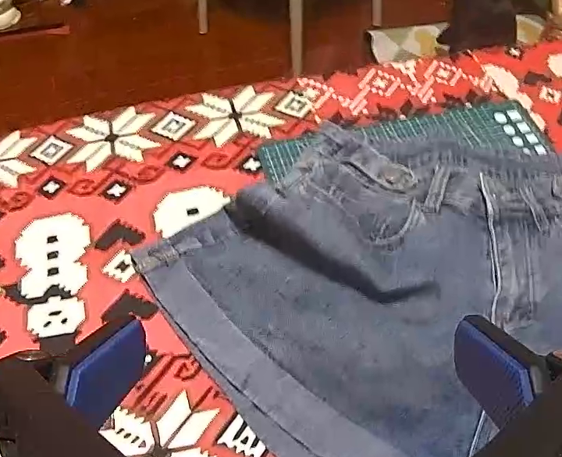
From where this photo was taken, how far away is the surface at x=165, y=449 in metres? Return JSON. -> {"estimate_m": 0.376}
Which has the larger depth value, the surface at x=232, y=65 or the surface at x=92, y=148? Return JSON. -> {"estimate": "surface at x=232, y=65"}
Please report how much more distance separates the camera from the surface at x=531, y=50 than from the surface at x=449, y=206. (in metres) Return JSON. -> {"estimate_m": 0.189}
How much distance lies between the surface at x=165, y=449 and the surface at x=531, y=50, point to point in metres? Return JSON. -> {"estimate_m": 0.626}
